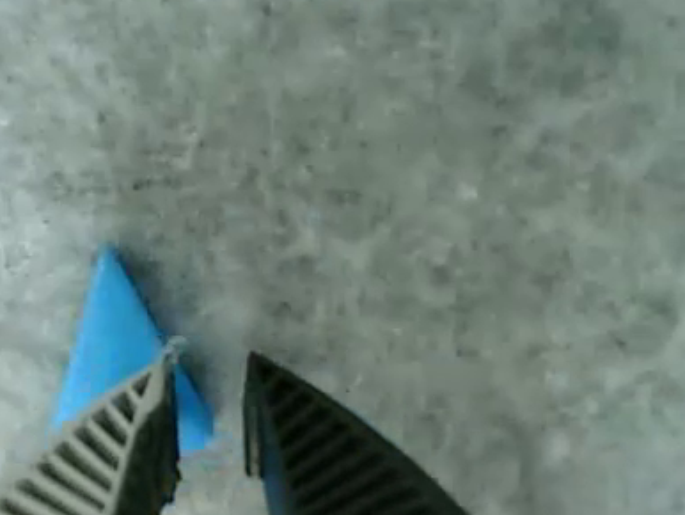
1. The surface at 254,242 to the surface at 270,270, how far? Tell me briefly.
~0.6 cm
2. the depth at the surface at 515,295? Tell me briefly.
Looks like 11.4 cm.
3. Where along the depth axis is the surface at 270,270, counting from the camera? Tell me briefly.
Roughly 11.2 cm.
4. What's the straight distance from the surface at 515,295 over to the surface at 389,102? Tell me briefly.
Roughly 3.2 cm in a straight line.
